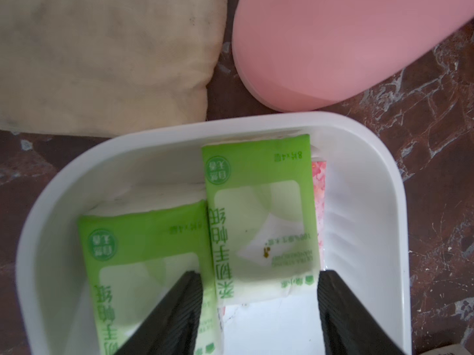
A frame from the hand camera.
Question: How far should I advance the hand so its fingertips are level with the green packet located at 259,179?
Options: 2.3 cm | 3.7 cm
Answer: 2.3 cm

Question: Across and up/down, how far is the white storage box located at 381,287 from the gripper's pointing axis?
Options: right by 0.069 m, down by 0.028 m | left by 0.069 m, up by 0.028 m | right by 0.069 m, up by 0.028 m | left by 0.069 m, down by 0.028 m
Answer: right by 0.069 m, down by 0.028 m

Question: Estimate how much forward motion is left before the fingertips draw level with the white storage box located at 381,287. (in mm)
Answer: 17 mm

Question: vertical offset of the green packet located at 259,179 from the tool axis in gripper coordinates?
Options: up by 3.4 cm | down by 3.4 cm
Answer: up by 3.4 cm

